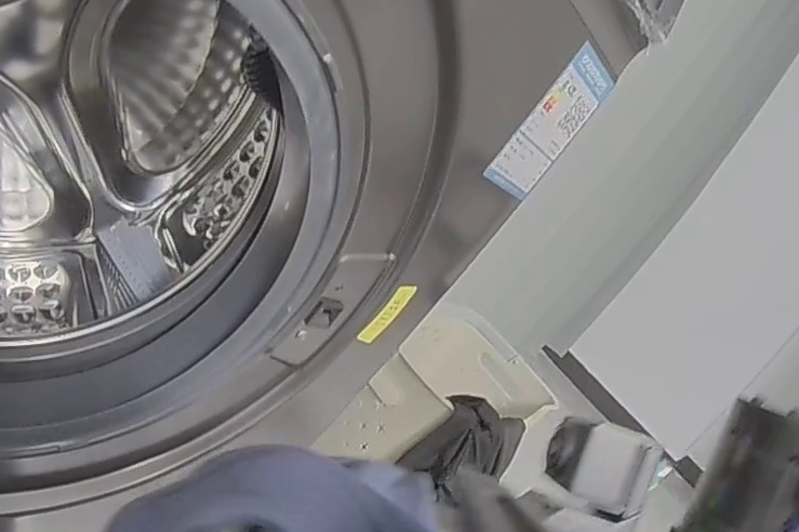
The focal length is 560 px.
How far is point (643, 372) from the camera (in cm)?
219.1
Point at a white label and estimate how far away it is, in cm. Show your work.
Position in the image: (577, 95)
Endpoints: (502, 188), (601, 64)
Span in the image = sqrt((601 - 502)**2 + (188 - 64)**2) = 159 px
Physical span ~ 11.0 cm
Depth = focal length * physical span / span in the image = 560 * 11.0 / 159 = 38.7 cm
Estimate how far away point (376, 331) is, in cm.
40.3
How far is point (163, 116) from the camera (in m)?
0.553
